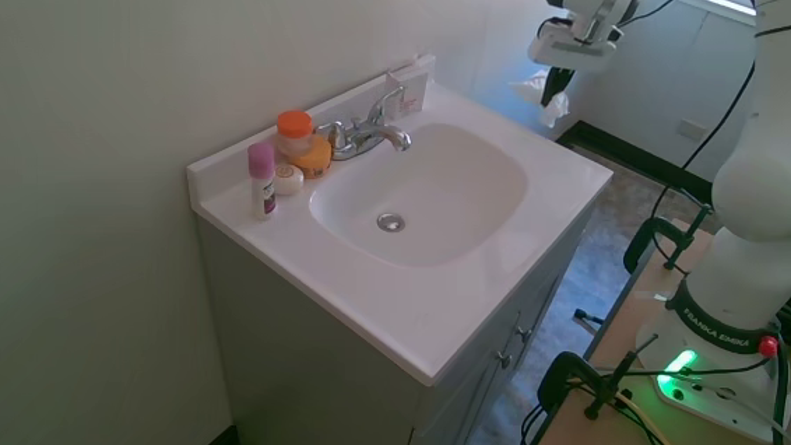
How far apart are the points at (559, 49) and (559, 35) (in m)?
0.032
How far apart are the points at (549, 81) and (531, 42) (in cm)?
11.2
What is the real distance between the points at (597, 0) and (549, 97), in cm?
27.1
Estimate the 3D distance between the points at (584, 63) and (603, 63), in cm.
4.7
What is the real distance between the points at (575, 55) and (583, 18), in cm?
8.6
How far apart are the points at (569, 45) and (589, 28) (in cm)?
5.5
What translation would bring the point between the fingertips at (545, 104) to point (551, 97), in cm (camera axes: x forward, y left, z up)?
-2.3, -0.7, 1.1
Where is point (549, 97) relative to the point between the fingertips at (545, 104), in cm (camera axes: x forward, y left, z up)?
-2.4, -0.3, 1.0
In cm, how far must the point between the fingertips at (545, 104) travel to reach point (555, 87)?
4.9
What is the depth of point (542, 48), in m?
1.121
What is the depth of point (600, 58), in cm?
118.3
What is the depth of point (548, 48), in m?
1.126
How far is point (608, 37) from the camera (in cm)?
113.3
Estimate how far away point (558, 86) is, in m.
1.209
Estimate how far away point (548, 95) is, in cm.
121.9
